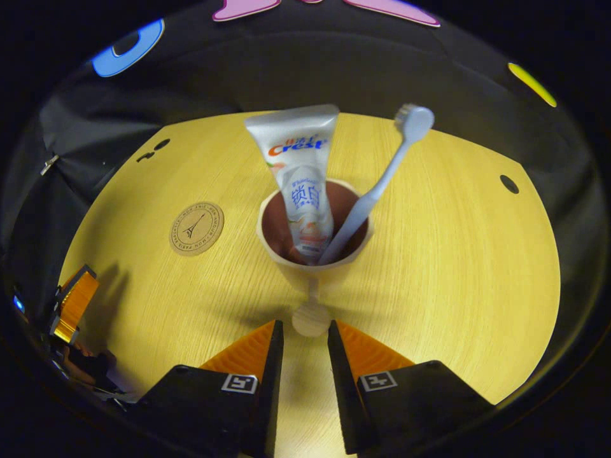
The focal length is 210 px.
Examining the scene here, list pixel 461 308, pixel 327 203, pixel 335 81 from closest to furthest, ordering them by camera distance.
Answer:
pixel 327 203 < pixel 461 308 < pixel 335 81

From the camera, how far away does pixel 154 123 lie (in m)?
0.46

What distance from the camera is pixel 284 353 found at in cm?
16.3

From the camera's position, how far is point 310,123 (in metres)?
0.09

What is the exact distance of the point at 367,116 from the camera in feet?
1.20

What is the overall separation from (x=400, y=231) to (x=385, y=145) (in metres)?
0.19

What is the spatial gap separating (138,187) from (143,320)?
0.33 m

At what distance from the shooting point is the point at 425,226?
0.721ft

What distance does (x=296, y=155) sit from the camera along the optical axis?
100mm

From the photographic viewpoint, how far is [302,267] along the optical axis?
111mm

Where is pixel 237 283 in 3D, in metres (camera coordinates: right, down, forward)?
(-0.074, 0.068, 0.209)

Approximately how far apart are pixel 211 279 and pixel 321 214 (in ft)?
0.53

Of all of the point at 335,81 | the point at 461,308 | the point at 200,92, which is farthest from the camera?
the point at 200,92

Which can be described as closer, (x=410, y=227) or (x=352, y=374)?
(x=352, y=374)

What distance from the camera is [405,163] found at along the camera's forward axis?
0.28m

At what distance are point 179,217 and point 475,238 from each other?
42.2cm

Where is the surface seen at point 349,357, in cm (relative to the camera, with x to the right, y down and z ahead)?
(2.4, 7.7, 8.7)

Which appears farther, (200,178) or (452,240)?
(200,178)

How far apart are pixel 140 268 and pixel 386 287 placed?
336 mm

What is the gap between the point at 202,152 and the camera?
1.167 ft

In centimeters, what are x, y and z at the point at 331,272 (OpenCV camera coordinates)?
(1.5, 2.9, 11.8)

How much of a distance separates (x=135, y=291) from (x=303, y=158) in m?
0.31
